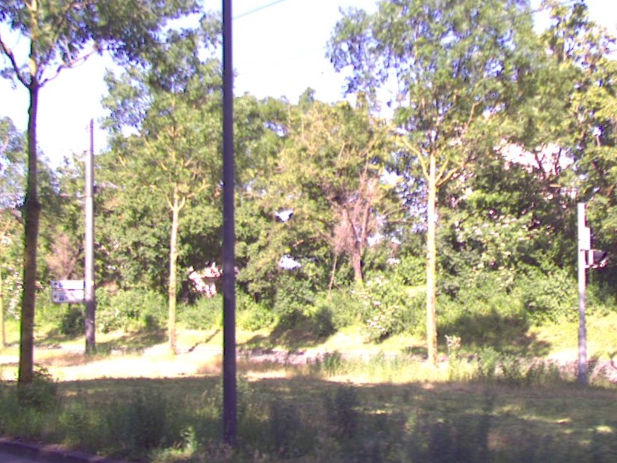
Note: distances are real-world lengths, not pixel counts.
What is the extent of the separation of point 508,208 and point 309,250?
482 inches

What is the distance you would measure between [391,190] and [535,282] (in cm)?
886

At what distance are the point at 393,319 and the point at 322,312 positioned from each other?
472 centimetres

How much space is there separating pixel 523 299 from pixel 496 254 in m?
2.89

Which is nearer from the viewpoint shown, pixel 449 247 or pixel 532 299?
pixel 532 299

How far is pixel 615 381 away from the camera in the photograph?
14425mm

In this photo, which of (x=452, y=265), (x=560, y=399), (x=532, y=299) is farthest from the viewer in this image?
(x=452, y=265)

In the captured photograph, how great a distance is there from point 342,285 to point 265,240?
14.9 ft

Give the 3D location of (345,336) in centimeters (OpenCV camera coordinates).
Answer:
(161, 435, 3278)

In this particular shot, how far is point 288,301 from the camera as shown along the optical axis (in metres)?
36.7

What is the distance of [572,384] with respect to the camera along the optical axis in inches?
540

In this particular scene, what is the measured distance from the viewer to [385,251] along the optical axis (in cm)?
3665

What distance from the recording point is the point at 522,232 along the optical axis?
101ft

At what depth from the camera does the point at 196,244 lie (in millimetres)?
39774

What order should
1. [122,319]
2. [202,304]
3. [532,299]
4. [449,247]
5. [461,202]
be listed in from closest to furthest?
[532,299] < [449,247] < [461,202] < [202,304] < [122,319]

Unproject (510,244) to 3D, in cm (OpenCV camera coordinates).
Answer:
(805, 50, 3024)

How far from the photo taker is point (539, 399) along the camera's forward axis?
38.7 ft

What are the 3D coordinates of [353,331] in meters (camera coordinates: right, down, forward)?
(1.98, 4.15, 32.79)

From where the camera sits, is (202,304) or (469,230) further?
(202,304)

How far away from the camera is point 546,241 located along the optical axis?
29.7 meters

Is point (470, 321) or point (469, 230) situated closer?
point (470, 321)

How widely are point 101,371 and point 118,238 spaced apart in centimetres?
1927

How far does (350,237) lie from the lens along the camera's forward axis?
34.7 meters
